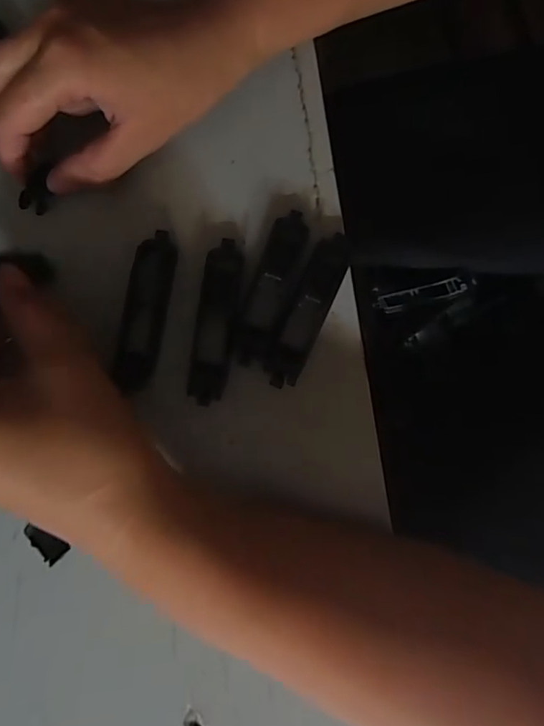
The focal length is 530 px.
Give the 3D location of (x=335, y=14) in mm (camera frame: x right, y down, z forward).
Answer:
(29, -168, 231)

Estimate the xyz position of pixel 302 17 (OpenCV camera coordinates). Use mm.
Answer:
(13, -160, 220)

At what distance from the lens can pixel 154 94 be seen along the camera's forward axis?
20.5cm

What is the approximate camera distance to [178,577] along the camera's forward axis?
0.181 m

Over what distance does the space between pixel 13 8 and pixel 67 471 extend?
0.253m

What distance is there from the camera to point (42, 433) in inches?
6.74

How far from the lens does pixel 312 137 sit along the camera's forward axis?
0.255m

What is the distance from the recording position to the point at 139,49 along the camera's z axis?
19.3cm

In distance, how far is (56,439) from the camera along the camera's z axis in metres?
0.172

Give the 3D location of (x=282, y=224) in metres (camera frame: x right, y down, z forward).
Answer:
(0.003, -0.070, 0.248)

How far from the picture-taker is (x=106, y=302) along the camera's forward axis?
0.773ft

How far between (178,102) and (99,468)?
15.4 cm

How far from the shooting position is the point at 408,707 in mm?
195

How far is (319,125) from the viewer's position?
10.00 inches

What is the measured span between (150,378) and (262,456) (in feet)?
0.204
